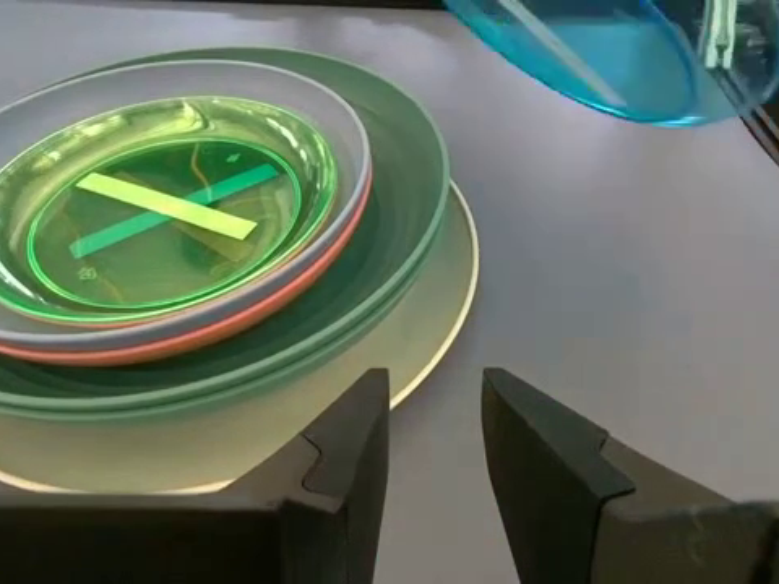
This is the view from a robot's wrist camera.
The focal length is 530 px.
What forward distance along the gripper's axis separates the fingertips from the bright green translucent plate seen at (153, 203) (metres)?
Roughly 0.146 metres
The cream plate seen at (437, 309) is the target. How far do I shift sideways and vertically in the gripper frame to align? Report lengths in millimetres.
13 millimetres to the right; 30 millimetres down
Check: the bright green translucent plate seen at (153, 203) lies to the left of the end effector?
Yes
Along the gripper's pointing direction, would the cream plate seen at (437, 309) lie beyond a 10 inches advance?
No
